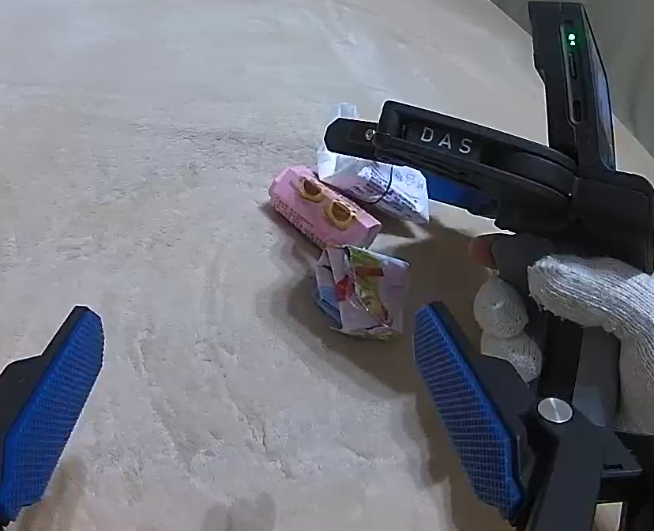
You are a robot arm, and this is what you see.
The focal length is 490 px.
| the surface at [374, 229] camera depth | 27.6 centimetres |
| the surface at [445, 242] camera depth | 34.2 centimetres |
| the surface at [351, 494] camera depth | 22.2 centimetres |
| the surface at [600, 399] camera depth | 17.9 centimetres |
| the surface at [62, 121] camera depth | 25.0 centimetres |
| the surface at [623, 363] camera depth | 17.3 centimetres |
